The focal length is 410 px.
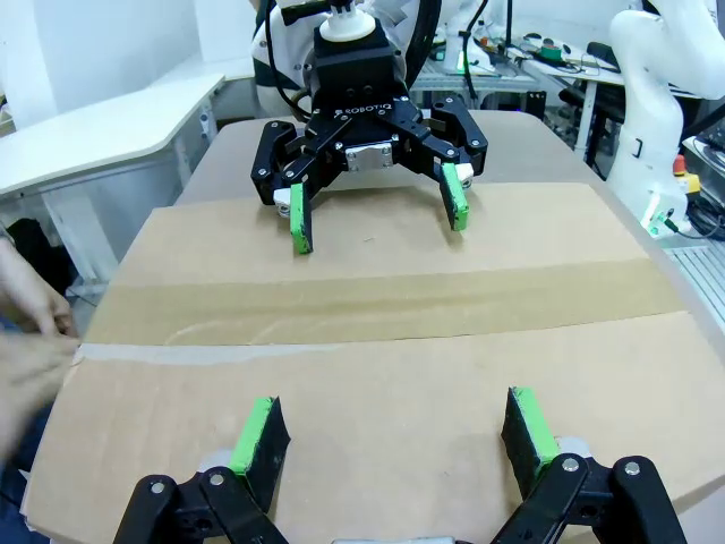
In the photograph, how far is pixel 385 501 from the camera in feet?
0.40

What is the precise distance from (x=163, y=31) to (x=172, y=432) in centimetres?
235.6

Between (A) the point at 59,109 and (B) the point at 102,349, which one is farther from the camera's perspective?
(A) the point at 59,109

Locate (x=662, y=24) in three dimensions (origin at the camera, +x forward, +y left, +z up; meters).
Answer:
(0.442, -0.486, 0.412)

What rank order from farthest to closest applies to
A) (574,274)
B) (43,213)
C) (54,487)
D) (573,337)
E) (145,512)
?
(43,213)
(574,274)
(573,337)
(54,487)
(145,512)

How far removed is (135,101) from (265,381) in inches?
43.23

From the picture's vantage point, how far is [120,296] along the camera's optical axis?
20.4 cm

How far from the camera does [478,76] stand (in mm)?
1469

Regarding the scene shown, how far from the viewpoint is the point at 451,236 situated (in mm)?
245

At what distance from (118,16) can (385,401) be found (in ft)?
6.74

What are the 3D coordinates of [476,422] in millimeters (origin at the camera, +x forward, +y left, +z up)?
(143, -42, -53)

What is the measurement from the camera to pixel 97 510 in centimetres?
11.3

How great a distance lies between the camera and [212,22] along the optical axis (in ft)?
4.77

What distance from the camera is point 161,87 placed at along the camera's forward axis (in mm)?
1004

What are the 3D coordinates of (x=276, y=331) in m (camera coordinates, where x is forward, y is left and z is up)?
(0.182, 0.039, -0.024)

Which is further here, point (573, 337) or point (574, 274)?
point (574, 274)

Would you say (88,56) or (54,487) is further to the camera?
(88,56)

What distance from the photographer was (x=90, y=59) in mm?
1255

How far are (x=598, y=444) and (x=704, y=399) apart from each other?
6.4 cm

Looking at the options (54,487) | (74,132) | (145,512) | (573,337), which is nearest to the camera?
(145,512)

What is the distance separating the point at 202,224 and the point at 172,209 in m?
0.04

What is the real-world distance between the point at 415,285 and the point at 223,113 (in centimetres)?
259.6

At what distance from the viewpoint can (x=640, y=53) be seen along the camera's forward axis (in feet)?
1.62
